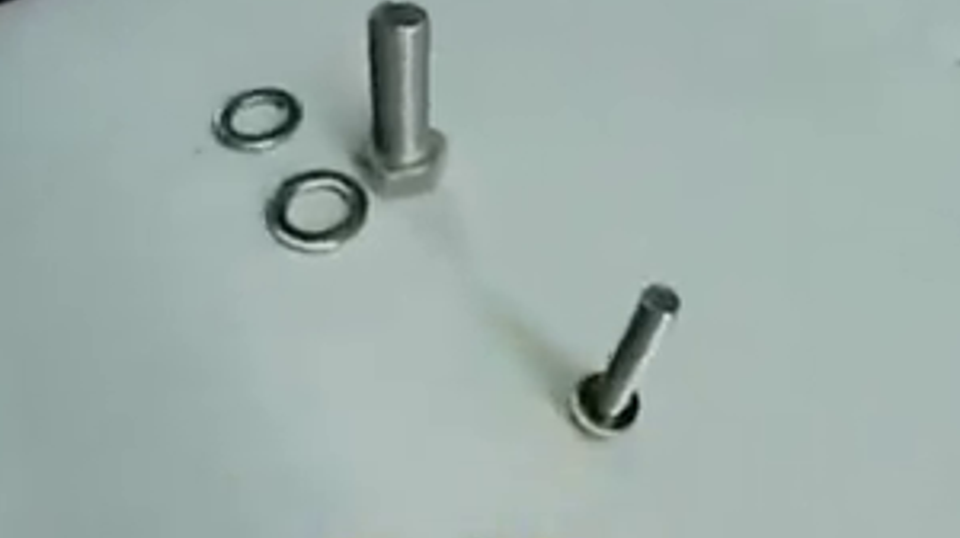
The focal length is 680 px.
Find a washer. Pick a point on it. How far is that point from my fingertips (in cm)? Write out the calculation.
Where the fingertips would meet: pixel (458, 530), depth ≈ 12.8 cm
Washer: pixel (302, 184), depth ≈ 23.9 cm
Forward = object depth − fingertip depth = 23.9 − 12.8 = 11.1 cm
Right of the fingertips ≈ -4.7 cm
Down from the fingertips ≈ -8.0 cm
Distance = √(forward² + right² + down²) = √(11.1² + (-4.7)² + (-8.0)²) = 14.5 cm
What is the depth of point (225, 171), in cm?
24.7
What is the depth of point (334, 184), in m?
0.24
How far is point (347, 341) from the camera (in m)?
0.20
